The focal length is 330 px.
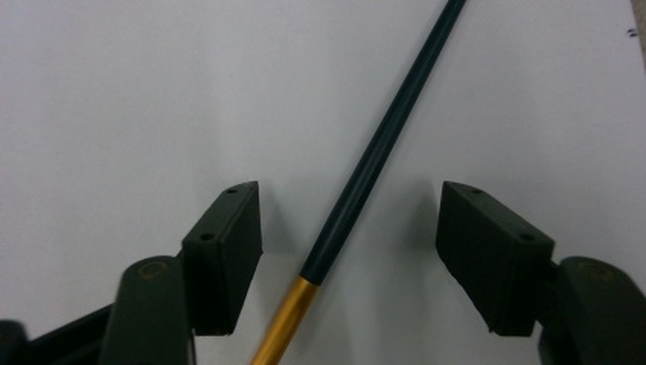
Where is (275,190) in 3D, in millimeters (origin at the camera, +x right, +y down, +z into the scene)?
(-16, 3, 109)

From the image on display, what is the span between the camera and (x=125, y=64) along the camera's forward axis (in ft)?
0.366

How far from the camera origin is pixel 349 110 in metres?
0.110

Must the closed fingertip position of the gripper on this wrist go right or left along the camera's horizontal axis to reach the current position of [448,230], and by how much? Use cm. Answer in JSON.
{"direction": "right", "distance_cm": 2.3}

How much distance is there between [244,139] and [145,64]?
0.043 metres

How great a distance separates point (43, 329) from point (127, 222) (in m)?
0.043

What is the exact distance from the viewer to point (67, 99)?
0.111m

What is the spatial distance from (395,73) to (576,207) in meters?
0.075

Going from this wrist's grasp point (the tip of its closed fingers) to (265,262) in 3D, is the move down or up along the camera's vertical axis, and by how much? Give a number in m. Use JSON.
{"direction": "down", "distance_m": 0.019}

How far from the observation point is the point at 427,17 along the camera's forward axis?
0.370 ft

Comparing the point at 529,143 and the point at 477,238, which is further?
the point at 529,143

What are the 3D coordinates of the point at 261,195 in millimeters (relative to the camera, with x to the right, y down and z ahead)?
(-20, 4, 109)

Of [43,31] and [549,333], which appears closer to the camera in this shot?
[549,333]

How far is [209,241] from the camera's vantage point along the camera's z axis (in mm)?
64

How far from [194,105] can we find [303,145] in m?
0.039

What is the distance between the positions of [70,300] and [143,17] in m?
0.097

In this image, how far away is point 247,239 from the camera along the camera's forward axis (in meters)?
0.080

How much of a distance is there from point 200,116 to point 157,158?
2.0 centimetres

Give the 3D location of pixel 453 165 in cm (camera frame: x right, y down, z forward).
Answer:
(4.3, -0.6, 11.0)

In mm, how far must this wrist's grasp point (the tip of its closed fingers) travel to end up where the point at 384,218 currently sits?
12

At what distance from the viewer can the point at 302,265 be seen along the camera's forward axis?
108 millimetres

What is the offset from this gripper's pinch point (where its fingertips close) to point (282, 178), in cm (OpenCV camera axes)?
(-2.3, -0.9, -0.5)

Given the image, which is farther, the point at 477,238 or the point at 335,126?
the point at 335,126

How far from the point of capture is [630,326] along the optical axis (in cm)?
4.8

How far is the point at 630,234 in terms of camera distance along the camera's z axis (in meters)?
0.109
